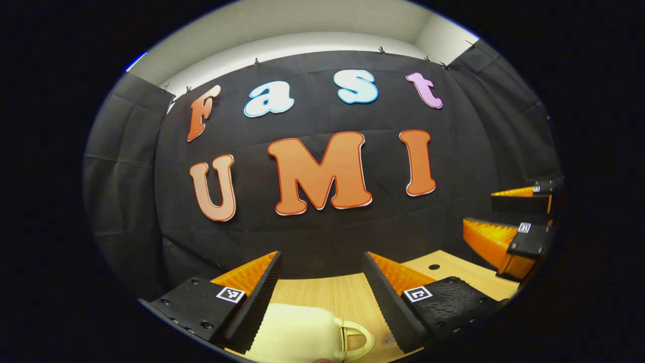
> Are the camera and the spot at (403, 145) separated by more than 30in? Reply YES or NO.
NO
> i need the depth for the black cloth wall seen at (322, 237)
The camera is separated from the black cloth wall seen at (322, 237) by 15.3in.
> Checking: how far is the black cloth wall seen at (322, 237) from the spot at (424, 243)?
The real-world distance between the black cloth wall seen at (322, 237) and the spot at (424, 243) is approximately 12.4in.
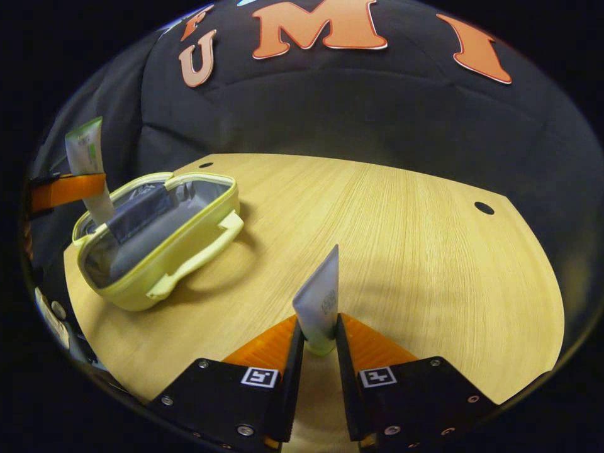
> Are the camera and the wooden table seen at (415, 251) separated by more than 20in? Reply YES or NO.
NO
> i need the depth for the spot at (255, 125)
The camera is separated from the spot at (255, 125) by 22.2in.
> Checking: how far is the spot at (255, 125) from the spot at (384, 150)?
The real-world distance between the spot at (255, 125) and the spot at (384, 150) is approximately 16.0in.
